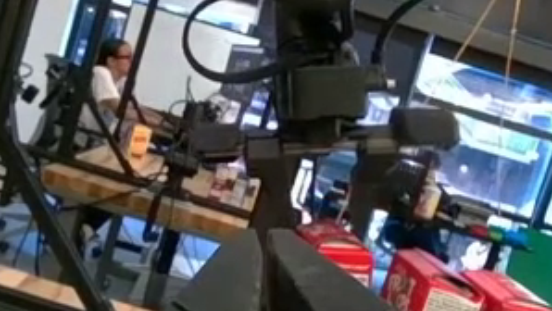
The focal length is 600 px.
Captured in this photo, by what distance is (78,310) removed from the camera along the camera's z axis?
84.1 centimetres

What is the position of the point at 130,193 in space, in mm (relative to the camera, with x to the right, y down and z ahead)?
(-505, 131, 2064)

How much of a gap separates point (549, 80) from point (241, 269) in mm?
5308

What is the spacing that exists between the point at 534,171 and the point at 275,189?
16.339 feet

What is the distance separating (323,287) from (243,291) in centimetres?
1.1

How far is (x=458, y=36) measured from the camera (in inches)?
190.44

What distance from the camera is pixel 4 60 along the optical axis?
2.413ft

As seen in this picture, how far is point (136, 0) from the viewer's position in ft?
12.684

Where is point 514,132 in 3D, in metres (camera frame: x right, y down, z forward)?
(1.837, -0.180, 4.933)

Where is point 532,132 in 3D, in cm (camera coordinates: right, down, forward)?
(197.8, -17.9, 493.5)

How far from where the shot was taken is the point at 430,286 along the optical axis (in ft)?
1.345

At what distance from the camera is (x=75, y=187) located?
2.098 meters

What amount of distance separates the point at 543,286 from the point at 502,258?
362 mm

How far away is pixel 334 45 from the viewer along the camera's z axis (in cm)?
43.3

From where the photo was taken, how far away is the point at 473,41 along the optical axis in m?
4.863

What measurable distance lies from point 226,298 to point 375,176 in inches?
14.79

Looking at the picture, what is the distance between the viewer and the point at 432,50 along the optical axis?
4872mm

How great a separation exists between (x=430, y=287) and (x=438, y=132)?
0.351ft
